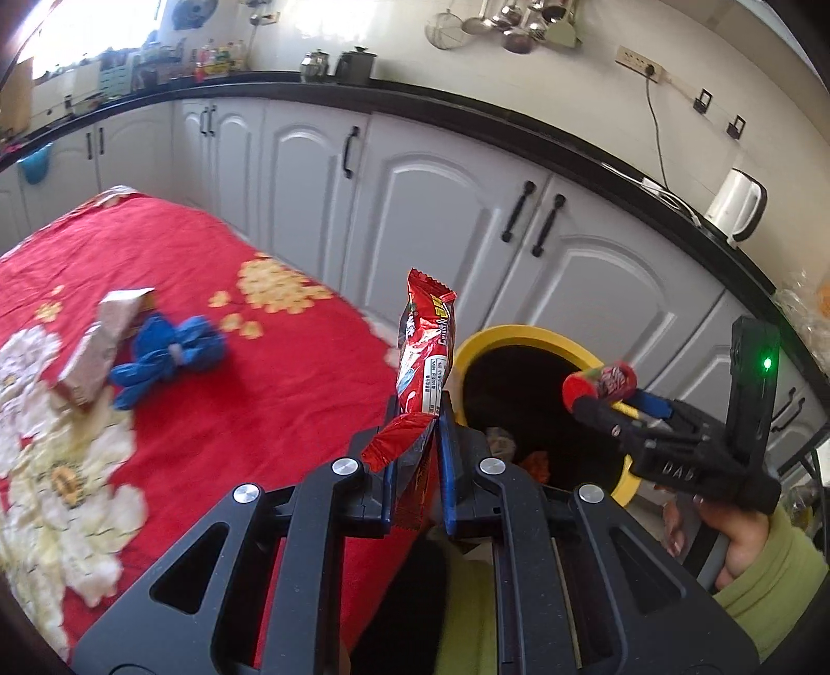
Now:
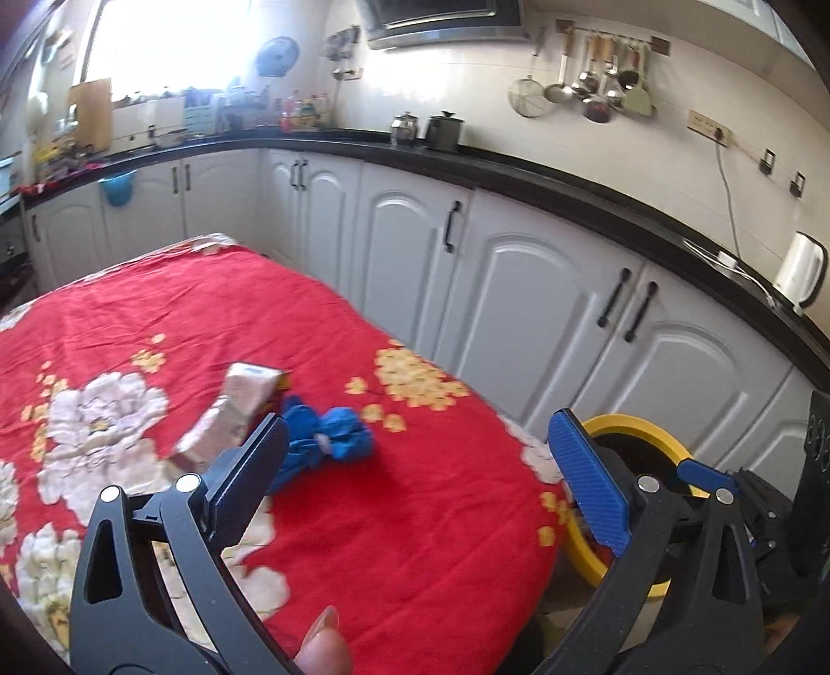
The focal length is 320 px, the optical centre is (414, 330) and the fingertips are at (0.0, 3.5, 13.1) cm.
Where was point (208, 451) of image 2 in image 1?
[83, 376]
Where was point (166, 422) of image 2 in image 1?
[58, 361]
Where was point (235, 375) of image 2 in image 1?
[107, 301]
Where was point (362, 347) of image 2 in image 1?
[229, 261]
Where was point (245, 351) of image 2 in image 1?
[127, 283]
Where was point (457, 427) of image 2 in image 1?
[314, 328]
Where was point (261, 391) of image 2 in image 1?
[127, 311]
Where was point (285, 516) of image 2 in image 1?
[144, 430]
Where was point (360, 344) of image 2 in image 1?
[228, 259]
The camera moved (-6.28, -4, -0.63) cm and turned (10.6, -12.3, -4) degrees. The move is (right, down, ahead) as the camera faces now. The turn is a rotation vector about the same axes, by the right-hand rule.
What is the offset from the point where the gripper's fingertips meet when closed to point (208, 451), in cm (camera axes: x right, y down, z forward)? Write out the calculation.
Same point in image 1: (83, 376)
Lens distortion: too large to triangulate
Estimated depth ≈ 17.9 cm
Right of the camera ≈ -14.4 cm
Down from the camera ≈ 8.5 cm
From the fingertips = (right, down, depth) − fingertips = (-14.4, 8.5, 17.9) − (0.0, 3.5, 13.1) = (-14.4, 5.0, 4.8) cm
Between the fingers? no
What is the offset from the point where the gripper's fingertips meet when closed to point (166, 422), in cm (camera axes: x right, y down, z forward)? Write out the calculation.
Same point in image 1: (58, 361)
Lens distortion: too large to triangulate
Estimated depth ≈ 20.1 cm
Right of the camera ≈ -20.8 cm
Down from the camera ≈ 7.7 cm
From the fingertips = (right, down, depth) − fingertips = (-20.8, 7.7, 20.1) − (0.0, 3.5, 13.1) = (-20.8, 4.2, 7.0) cm
Between the fingers? no
